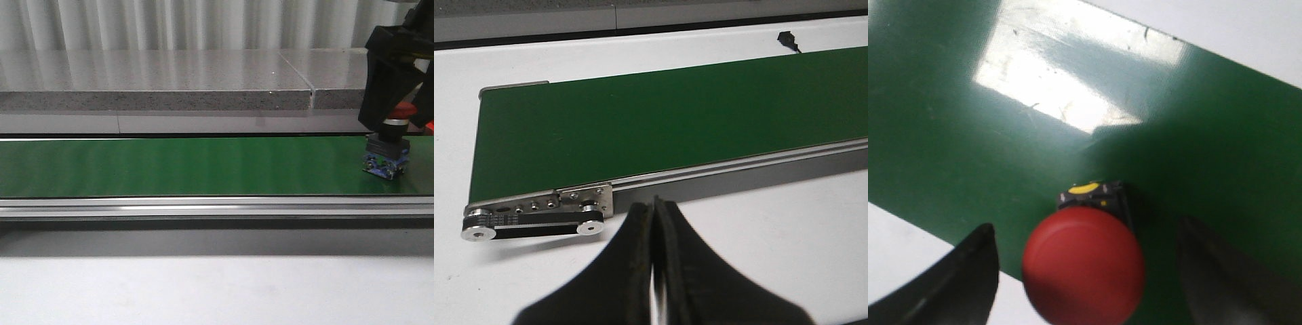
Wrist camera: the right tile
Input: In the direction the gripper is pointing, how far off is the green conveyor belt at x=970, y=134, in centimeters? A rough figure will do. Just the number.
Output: 8
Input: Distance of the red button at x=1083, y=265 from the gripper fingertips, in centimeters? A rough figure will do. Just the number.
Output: 1
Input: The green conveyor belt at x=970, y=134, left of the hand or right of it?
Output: left
